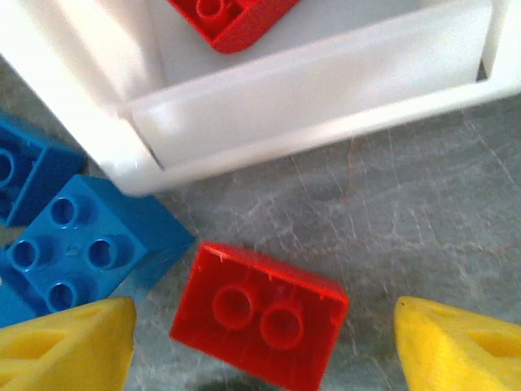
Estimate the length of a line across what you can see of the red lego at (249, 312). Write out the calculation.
Physical span ≈ 4.7 cm
Opposite edges: (185, 288), (334, 345)
Span in pixels = √((334 − 185)² + (345 − 288)²) = 160 px
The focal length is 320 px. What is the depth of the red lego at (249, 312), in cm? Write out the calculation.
Distance = focal length × physical span ÷ span in pixels = 320 × 4.7 ÷ 160 = 9.4 cm
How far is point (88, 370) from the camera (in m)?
0.070
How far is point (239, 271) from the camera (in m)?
0.099
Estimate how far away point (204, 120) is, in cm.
8.2
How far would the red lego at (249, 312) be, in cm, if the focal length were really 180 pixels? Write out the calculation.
Distance = focal length × physical span ÷ span in pixels = 180 × 4.7 ÷ 160 = 5.3 cm
